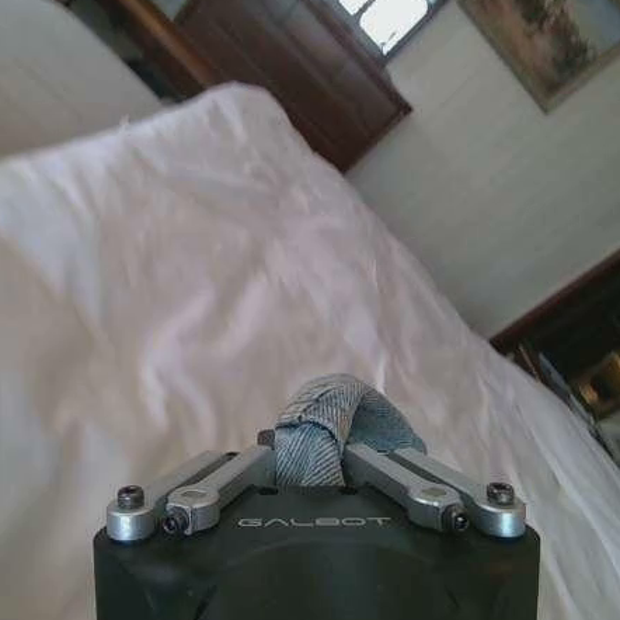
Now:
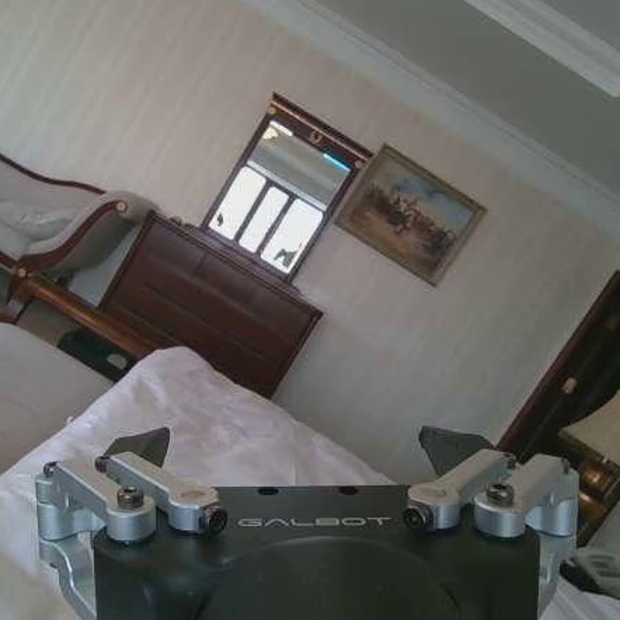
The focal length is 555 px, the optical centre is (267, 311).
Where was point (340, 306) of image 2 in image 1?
[431, 106]
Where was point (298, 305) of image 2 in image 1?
[386, 91]
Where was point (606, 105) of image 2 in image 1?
out of view
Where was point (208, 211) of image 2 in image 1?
out of view
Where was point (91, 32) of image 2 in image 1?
out of view
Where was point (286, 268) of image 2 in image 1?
[384, 47]
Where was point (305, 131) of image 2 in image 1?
out of view
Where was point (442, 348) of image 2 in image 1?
[526, 186]
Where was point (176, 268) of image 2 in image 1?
[258, 10]
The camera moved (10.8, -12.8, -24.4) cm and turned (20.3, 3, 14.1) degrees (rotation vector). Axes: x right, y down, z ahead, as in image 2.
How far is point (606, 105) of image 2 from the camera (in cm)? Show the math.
In image 1: out of view, so can't triangulate
Estimated depth ≈ 266.2 cm
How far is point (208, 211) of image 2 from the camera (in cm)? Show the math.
In image 1: out of view, so can't triangulate
Estimated depth ≈ 351.2 cm
